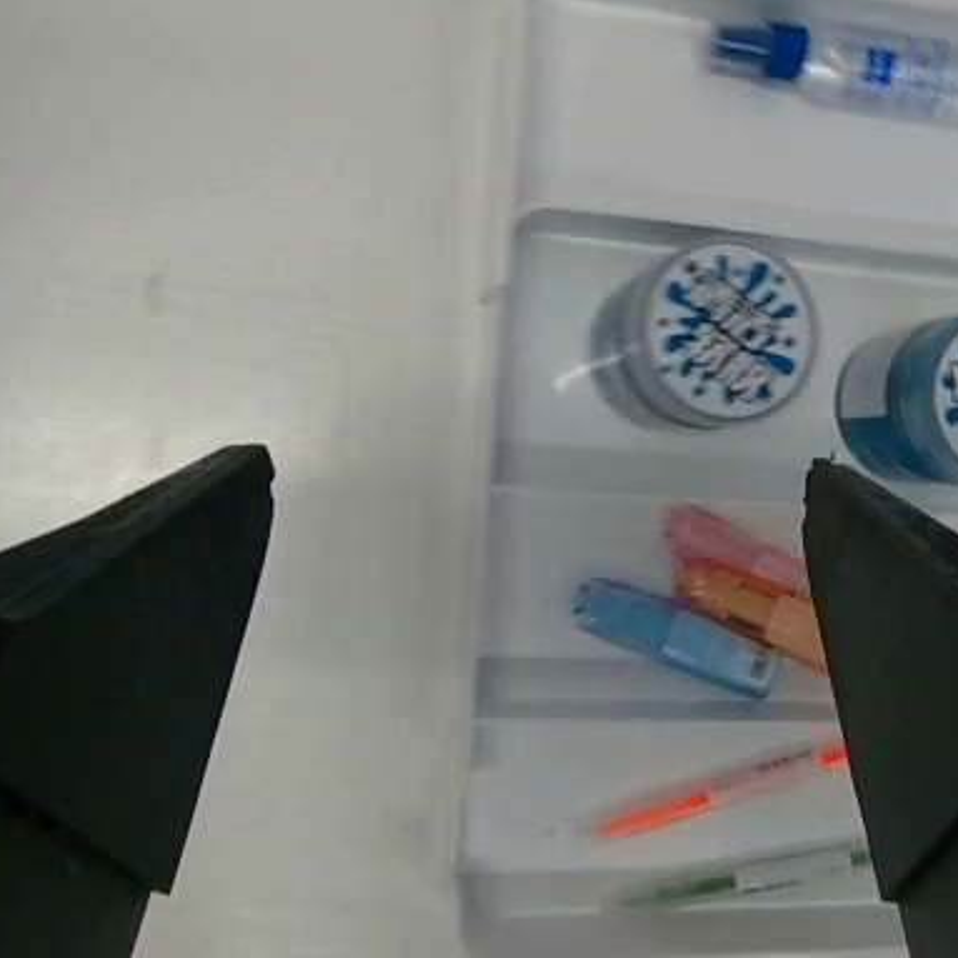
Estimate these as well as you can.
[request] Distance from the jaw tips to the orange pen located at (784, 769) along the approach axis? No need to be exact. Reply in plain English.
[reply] Looks like 41 millimetres.
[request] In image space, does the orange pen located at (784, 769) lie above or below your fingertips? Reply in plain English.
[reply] The orange pen located at (784, 769) appears below the fingertips in the photo.
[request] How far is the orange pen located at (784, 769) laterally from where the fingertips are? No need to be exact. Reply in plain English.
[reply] 90 millimetres to the right to line up with the orange pen located at (784, 769).
